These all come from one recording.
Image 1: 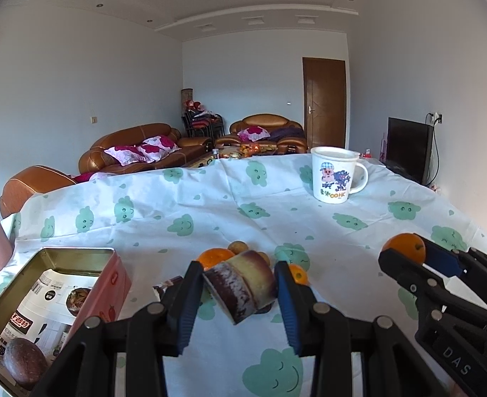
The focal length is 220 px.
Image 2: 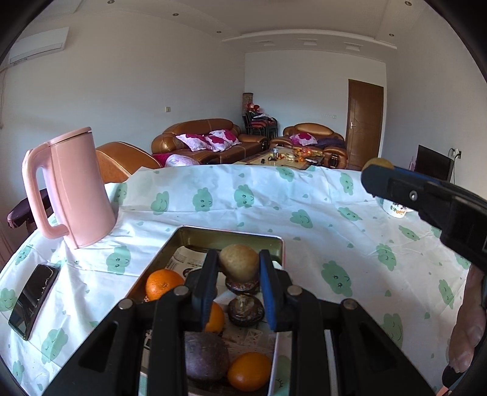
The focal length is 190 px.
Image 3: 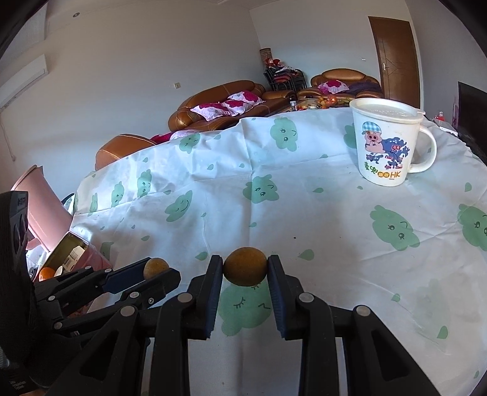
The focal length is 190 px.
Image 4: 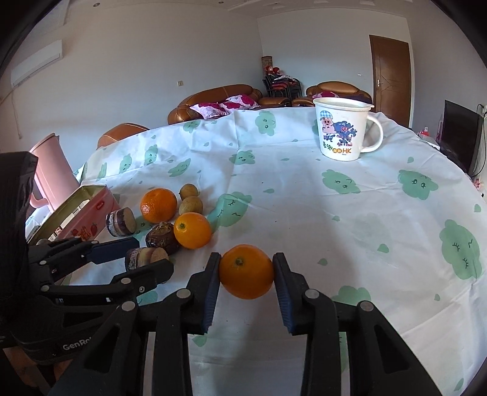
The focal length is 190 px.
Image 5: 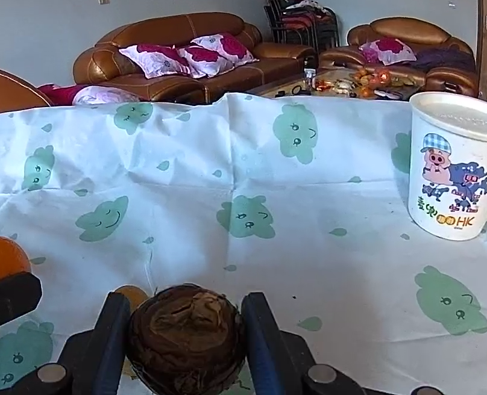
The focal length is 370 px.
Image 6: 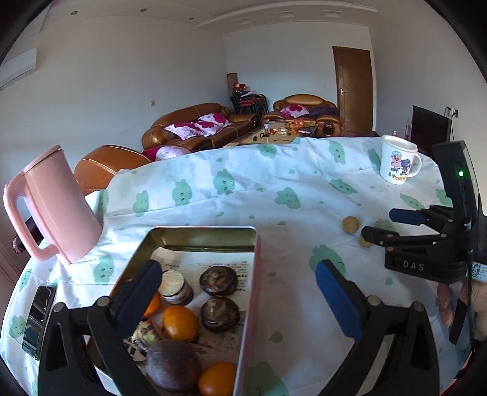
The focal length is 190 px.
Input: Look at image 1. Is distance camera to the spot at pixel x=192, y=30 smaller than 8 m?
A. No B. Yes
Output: B. Yes
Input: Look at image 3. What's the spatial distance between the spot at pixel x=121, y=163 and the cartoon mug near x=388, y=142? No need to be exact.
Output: 0.5 m.
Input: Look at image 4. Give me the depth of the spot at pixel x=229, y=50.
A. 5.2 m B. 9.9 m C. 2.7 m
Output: C. 2.7 m
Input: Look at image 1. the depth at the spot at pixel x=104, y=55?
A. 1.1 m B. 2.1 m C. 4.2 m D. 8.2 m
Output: B. 2.1 m
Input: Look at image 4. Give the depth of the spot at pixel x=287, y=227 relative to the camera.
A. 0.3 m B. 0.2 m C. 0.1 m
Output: B. 0.2 m
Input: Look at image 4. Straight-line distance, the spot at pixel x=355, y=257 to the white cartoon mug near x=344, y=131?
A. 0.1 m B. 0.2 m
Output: B. 0.2 m
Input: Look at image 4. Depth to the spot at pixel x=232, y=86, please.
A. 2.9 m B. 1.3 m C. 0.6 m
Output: A. 2.9 m
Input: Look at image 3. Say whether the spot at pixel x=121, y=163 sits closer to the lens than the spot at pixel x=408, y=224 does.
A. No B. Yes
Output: A. No
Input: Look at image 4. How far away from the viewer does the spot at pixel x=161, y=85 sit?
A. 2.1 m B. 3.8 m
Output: A. 2.1 m
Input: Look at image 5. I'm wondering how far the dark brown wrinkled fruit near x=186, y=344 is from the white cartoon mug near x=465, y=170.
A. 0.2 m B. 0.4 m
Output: A. 0.2 m
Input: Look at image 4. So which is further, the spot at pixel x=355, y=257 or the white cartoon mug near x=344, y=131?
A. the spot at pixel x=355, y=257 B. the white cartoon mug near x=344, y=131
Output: B. the white cartoon mug near x=344, y=131
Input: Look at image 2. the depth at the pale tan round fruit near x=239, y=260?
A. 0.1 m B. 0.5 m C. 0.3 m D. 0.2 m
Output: A. 0.1 m
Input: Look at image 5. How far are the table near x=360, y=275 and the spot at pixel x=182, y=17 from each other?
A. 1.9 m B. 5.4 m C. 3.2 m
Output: C. 3.2 m
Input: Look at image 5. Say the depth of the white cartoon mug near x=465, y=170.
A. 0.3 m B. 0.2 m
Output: B. 0.2 m
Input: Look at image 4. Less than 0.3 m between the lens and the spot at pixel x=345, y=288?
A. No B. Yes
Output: B. Yes
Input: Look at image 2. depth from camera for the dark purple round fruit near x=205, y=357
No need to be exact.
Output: 0.1 m.
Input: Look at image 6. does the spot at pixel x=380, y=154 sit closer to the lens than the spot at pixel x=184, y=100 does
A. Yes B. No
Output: A. Yes
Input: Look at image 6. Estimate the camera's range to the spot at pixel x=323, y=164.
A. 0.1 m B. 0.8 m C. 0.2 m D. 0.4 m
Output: D. 0.4 m
